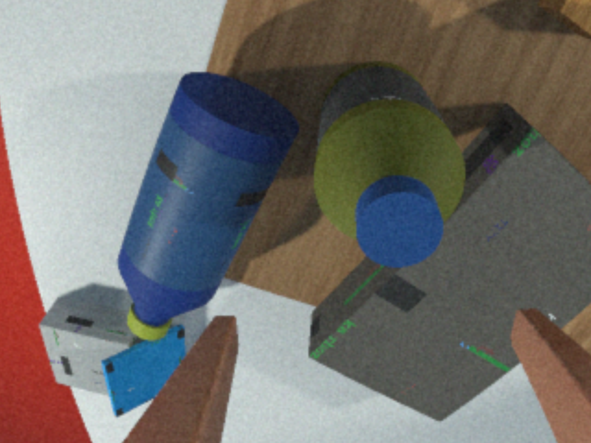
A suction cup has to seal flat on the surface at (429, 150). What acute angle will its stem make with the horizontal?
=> 36°
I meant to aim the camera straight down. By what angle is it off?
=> 31°
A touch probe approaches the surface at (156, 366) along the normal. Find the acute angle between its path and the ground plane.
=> 41°
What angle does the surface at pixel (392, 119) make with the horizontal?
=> 55°
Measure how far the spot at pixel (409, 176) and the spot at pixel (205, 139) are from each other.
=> 10 cm
